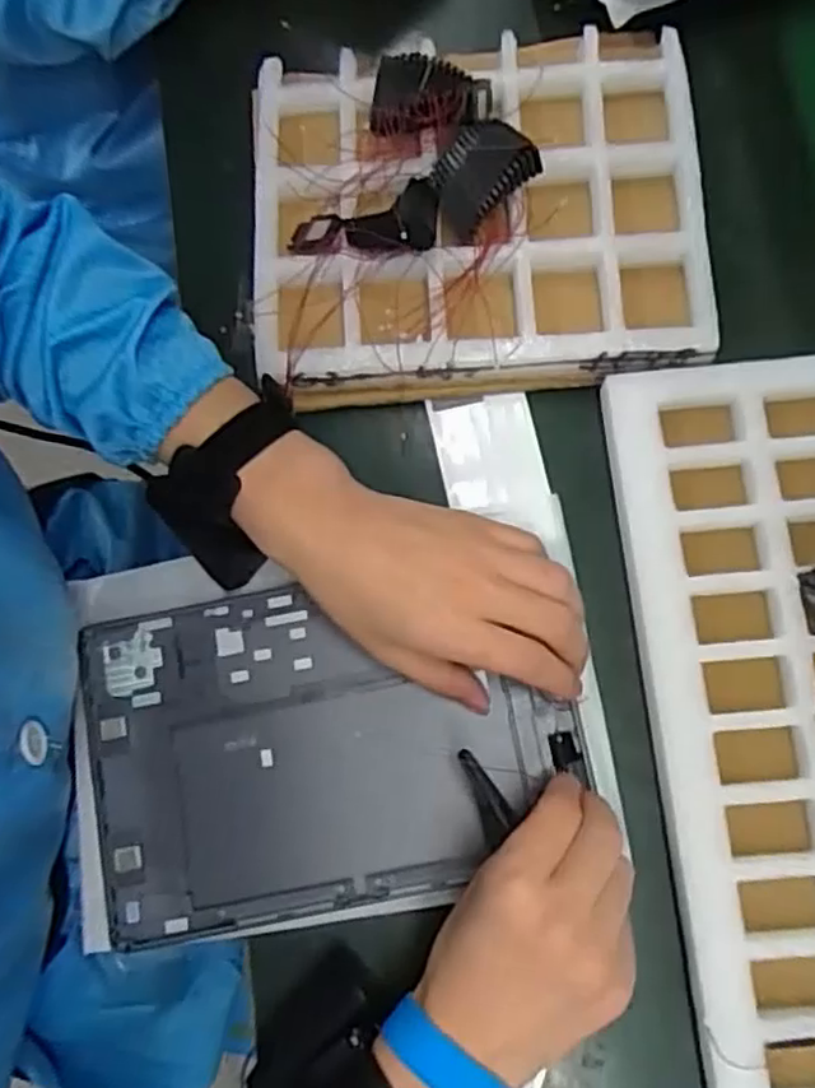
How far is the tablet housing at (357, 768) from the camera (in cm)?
43.8
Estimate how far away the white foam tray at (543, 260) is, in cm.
49.1
